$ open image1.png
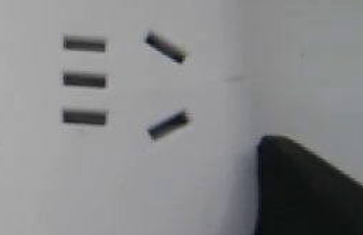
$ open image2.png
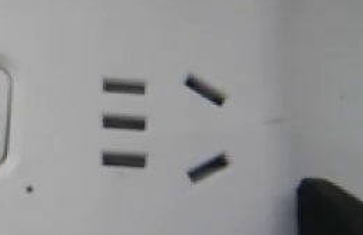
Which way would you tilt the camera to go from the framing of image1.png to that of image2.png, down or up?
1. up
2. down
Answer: 1.
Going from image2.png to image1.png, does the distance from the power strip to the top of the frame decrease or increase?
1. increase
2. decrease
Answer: 2.
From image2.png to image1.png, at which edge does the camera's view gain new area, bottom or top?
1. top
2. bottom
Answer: 2.
